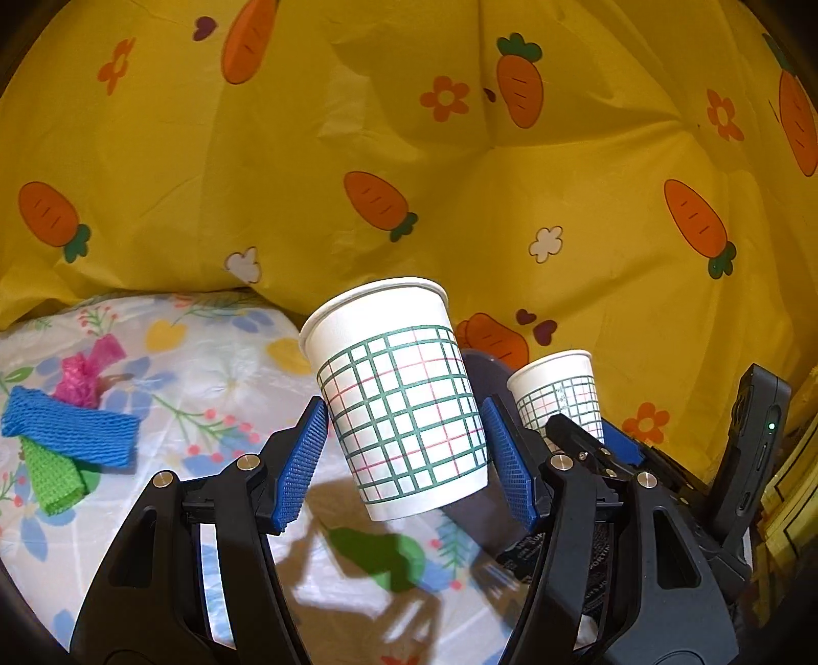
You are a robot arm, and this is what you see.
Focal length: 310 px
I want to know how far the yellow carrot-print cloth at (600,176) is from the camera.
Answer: Estimated at 15.2 inches.
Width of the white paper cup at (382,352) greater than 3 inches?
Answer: Nope.
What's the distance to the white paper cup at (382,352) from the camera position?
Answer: About 3.9 inches.
